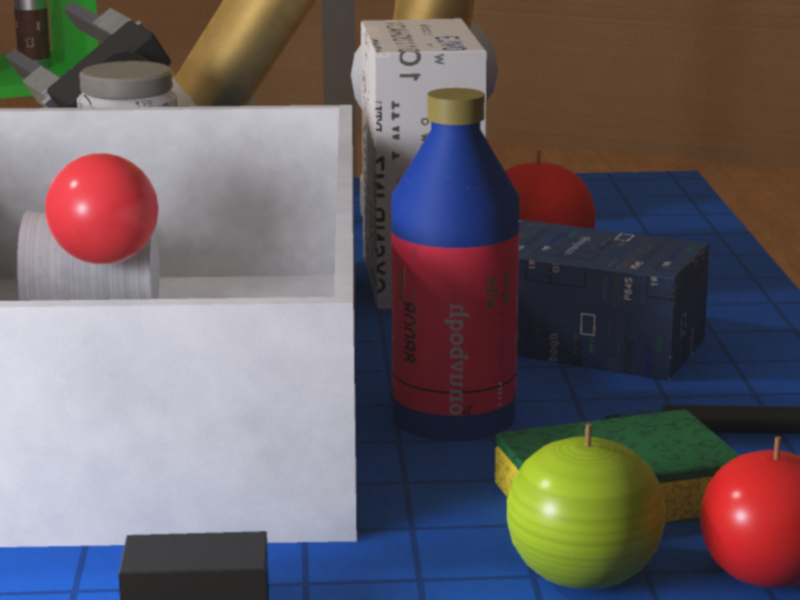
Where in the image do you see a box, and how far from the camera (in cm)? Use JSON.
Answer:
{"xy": [610, 299], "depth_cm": 102.0}

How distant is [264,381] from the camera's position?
80.1 centimetres

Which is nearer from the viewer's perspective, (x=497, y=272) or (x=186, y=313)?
(x=186, y=313)

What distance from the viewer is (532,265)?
1035 mm

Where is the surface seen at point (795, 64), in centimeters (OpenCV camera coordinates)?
(93.0, -55.4, 410.5)

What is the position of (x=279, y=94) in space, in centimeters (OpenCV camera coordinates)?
(-32.0, -54.5, 462.9)

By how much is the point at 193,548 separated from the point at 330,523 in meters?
0.10

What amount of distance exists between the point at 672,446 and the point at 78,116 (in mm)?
494

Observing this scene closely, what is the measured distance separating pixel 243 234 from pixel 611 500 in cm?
49.5

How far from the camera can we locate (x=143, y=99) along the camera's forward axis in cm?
122.2

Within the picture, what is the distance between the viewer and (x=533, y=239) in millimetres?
1071

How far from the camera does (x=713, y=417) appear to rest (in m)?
0.94

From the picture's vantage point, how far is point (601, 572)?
75.7 centimetres

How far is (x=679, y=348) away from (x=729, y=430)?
9.8 centimetres

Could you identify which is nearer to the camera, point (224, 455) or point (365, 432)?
point (224, 455)

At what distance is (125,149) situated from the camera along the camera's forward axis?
3.819 feet

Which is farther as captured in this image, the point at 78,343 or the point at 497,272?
the point at 497,272

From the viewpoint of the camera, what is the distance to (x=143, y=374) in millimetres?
798
